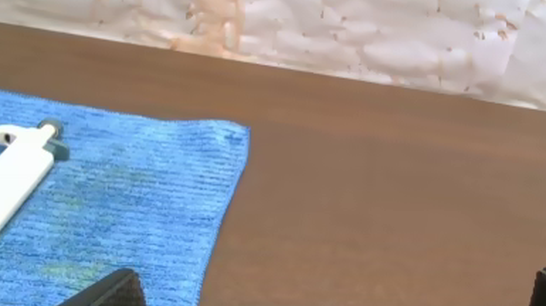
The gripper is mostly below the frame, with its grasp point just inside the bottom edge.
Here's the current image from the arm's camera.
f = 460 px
Measured along the approach axis, the fingertips are short of the blue cloth at (124, 210) by 7.6 inches.
The left/right gap between the gripper fingers and the blue cloth at (124, 210) measures 6.4 inches to the left.
